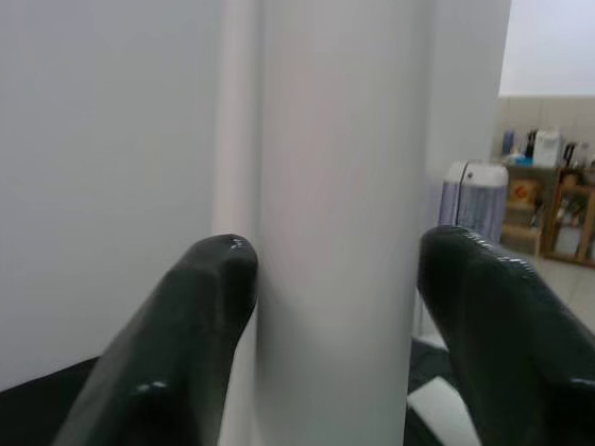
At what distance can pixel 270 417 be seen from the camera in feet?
0.311

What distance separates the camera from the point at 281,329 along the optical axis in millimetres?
90

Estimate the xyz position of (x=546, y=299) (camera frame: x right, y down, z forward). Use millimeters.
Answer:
(38, 12, 67)

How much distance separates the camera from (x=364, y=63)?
0.080m

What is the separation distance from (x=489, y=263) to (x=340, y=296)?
28 mm

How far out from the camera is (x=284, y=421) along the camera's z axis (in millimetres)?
92

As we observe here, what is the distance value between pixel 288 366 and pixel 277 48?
64 millimetres

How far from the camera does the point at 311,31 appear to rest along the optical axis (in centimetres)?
8.1

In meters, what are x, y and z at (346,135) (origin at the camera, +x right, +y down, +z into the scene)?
(0.009, -0.016, 0.081)

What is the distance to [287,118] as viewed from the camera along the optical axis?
85 millimetres

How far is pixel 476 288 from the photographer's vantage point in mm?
79

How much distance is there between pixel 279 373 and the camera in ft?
0.297

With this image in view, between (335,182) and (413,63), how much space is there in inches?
1.07

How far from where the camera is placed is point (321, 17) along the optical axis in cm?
8.1

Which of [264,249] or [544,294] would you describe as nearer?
[544,294]

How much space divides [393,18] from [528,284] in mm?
53

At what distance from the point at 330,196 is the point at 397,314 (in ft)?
0.089

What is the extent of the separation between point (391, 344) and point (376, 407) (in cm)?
1.3

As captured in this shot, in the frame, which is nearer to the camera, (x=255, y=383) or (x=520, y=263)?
(x=520, y=263)

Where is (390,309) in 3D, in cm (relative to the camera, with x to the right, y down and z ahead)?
(1.8, 1.7, 8.6)
